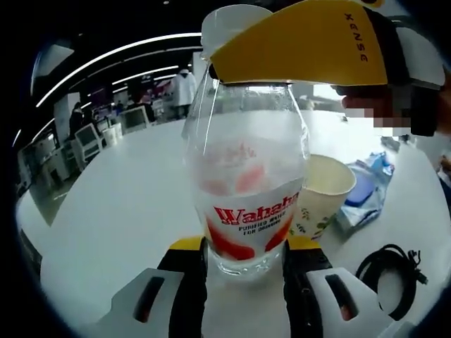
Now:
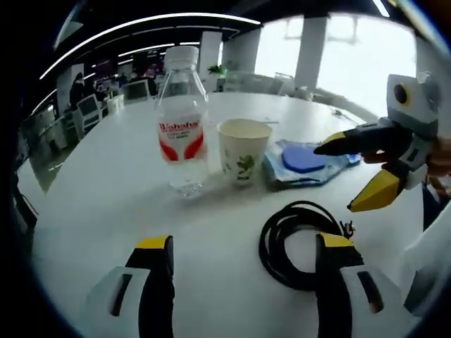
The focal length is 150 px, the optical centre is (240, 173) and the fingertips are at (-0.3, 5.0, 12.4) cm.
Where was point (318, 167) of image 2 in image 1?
[370, 194]
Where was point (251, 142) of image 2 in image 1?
[343, 197]
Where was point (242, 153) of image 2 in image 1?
[328, 212]
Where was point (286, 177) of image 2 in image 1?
[355, 219]
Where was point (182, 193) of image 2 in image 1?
[237, 270]
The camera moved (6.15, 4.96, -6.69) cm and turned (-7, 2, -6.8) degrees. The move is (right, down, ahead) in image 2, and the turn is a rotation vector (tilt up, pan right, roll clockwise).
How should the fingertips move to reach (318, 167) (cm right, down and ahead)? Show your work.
In image 1: (370, 194)
Lens distortion: too large to triangulate
Estimated depth ≈ 26.3 cm
Right of the camera ≈ 15.3 cm
Down from the camera ≈ -1.1 cm
Offset = (right, down, depth) - fingertips = (15.3, -1.1, 26.3) - (-0.3, 5.0, 12.4) = (15.6, -6.1, 13.9) cm
Between the fingers? no
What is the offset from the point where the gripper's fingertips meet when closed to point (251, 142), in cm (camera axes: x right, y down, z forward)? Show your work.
In image 1: (343, 197)
Lens distortion: too large to triangulate
Estimated depth ≈ 16.5 cm
Right of the camera = (x - centre x) · depth / focal length = (251 - 240) · 16.5 / 150 = 1.2 cm
Down from the camera = (y - centre y) · depth / focal length = (142 - 173) · 16.5 / 150 = -3.4 cm
Offset = (right, down, depth) - fingertips = (1.2, -3.4, 16.5) - (-0.3, 5.0, 12.4) = (1.5, -8.4, 4.1) cm
Between the fingers? no
